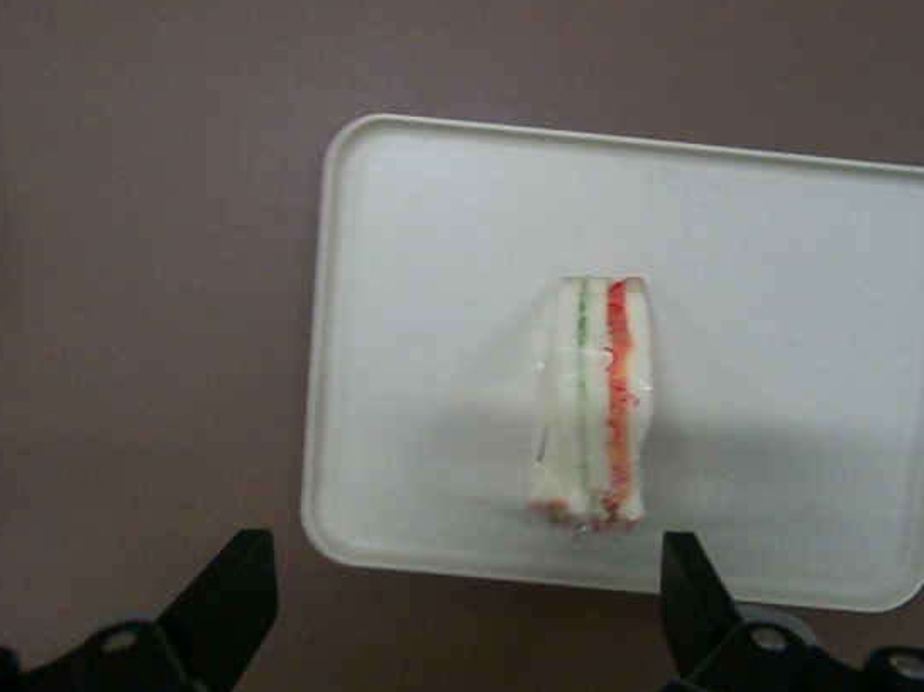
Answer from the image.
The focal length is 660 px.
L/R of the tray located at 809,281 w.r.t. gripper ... right
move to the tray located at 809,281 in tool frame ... right by 7.1 inches, up by 1.7 inches and forward by 8.8 inches
